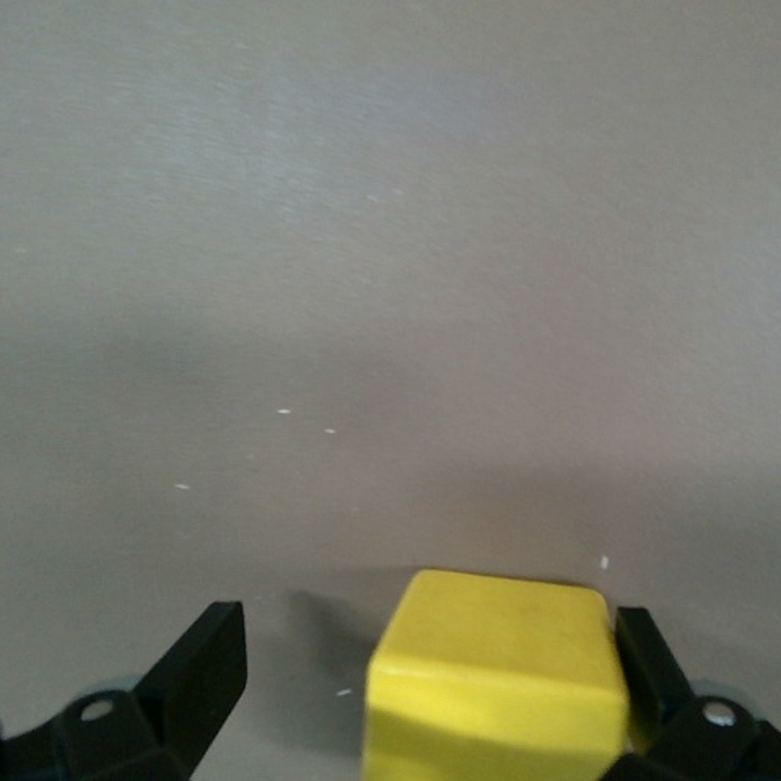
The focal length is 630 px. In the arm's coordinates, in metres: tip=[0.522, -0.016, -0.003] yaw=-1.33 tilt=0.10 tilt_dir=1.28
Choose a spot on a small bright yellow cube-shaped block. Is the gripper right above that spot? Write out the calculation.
Small bright yellow cube-shaped block: pixel (497, 682)
Where the gripper would land: (436, 622)
Error right in the image ≈ 0.018 m
Error up in the image ≈ 0.010 m, after correcting for the viewing angle (in raw pixels, the point is below the landing spot)
Image right, in the arm's axes = (cos(yaw), sin(yaw)) = (cos(-1.33), sin(-1.33)) = (0.238, -0.971)
Image up, in the arm's axes = (-sin(yaw), cos(yaw)) = (0.971, 0.238)
Move = error right × image right + error up × image up = 0.018 × (0.238, -0.971) + 0.010 × (0.971, 0.238) = (0.014, -0.015) m
New position = tip + move = (0.522, -0.016) + (0.014, -0.015) = (0.536, -0.031) m
Distance to move = √(0.014² + (-0.015)²) = 0.021 m
Lined up (within 0.02 m)? 0.021 ≥ 0.02, so no
